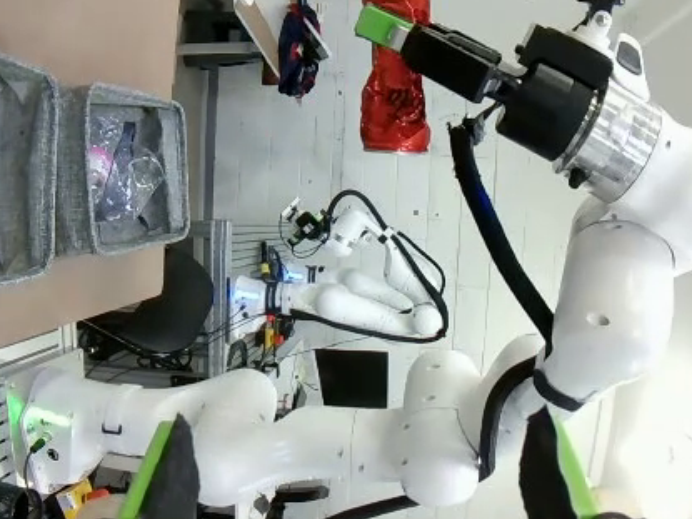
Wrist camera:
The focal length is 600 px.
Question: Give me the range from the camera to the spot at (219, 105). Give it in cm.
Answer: About 385.2 centimetres

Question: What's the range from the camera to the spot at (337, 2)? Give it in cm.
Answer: About 364.9 centimetres

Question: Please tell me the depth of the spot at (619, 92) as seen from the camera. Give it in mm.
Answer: About 395 millimetres

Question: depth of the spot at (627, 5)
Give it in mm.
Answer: About 3179 millimetres

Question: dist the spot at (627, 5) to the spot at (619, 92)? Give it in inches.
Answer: About 136.8 inches

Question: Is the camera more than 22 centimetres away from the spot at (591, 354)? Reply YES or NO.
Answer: YES

